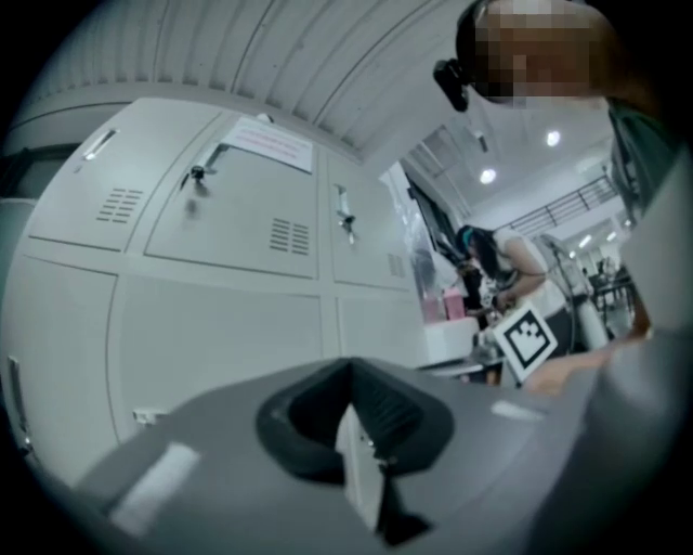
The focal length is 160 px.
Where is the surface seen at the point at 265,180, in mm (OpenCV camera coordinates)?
(-158, -187, 266)

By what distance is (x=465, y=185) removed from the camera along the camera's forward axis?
446.3cm

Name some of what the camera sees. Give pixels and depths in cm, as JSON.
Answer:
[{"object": "white paper sign", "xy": [267, 143], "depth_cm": 29.4}]

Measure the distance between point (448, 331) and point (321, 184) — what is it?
0.532m

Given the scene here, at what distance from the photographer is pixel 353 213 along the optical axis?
40.0cm

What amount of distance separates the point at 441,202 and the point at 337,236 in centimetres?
566.9

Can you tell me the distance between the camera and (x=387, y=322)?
1.135 ft

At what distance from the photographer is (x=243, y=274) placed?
0.651ft

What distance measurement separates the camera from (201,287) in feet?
0.524

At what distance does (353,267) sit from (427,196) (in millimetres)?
5225

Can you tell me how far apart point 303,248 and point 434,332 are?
1.346 feet

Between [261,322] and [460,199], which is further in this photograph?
[460,199]

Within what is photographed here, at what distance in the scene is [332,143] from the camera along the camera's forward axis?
1.133 metres

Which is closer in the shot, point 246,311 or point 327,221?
point 246,311

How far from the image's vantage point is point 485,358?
6.22 inches

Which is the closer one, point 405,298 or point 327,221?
point 327,221

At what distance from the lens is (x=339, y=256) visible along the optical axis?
12.62 inches

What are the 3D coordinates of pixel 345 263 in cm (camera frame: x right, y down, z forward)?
(-0.6, -2.8, 32.5)
